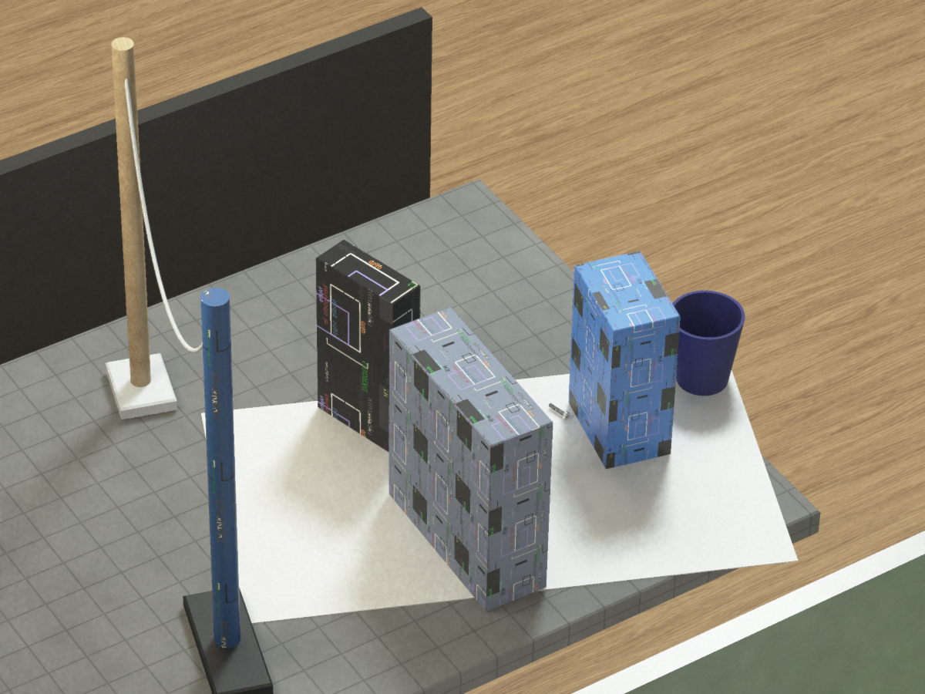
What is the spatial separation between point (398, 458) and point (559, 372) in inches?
9.68

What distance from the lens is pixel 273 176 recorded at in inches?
148.93

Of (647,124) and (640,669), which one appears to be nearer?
(640,669)

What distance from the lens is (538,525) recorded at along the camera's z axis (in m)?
3.295

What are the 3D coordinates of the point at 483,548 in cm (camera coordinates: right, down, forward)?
(1.8, 17.4, 328.5)

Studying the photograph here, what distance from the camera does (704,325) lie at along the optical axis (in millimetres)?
3559

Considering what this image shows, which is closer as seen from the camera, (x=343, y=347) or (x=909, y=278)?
(x=343, y=347)

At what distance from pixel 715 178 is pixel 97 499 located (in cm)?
185.9

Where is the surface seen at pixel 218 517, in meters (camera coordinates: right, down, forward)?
(-0.204, 0.142, 3.169)

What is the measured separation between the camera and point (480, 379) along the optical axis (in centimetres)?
326.2

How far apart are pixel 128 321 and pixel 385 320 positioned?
25.7cm

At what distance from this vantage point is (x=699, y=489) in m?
3.451

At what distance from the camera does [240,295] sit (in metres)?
3.649

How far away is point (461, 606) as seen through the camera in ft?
10.940

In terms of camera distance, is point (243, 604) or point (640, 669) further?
point (243, 604)

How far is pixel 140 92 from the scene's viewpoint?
5250mm

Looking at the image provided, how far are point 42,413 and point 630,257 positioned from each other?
56.6cm

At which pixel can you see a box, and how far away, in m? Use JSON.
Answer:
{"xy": [469, 458], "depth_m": 3.246}
